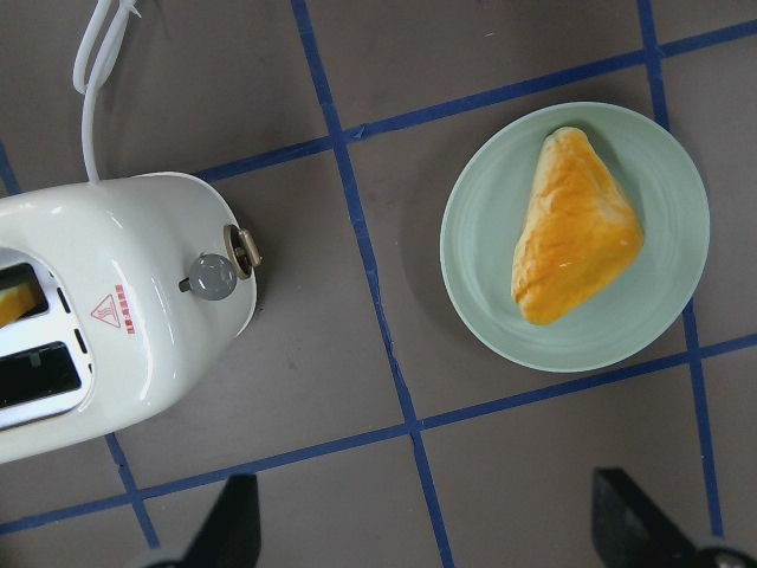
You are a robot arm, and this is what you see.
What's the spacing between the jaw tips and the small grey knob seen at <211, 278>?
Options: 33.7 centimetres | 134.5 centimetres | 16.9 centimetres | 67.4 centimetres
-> 16.9 centimetres
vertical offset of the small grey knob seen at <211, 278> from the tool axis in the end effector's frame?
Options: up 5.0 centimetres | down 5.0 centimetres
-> up 5.0 centimetres
